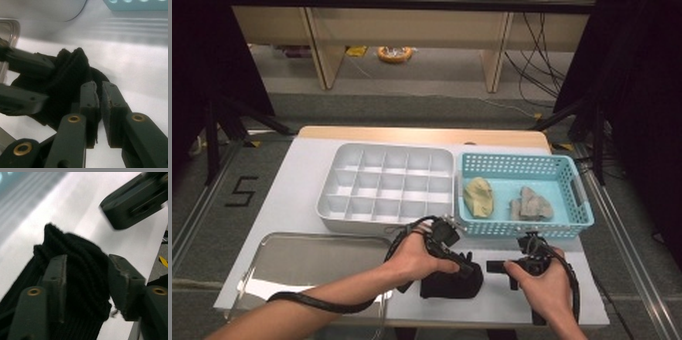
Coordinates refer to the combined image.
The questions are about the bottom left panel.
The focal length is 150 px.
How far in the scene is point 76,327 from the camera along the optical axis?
101 millimetres

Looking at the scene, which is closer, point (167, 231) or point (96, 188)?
point (96, 188)

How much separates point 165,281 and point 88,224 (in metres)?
0.311

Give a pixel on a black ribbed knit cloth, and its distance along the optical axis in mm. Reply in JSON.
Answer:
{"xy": [80, 263], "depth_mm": 110}

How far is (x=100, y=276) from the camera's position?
0.365 feet

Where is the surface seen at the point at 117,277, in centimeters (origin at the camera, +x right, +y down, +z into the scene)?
(1.8, 1.2, 8.5)

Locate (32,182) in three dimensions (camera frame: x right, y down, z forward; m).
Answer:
(-0.057, -0.082, 0.164)

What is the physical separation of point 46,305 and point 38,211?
0.123 m

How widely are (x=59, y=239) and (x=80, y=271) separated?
0.103 ft

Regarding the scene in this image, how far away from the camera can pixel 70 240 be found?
0.386 ft

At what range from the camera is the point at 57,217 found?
0.542 ft

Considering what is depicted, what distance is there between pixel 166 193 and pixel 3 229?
13.5 cm

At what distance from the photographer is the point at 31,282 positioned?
4.18 inches

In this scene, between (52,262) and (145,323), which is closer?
(145,323)

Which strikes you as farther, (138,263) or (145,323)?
(138,263)

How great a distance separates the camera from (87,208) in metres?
0.186

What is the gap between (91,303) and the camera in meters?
0.109

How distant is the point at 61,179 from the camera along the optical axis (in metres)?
0.181
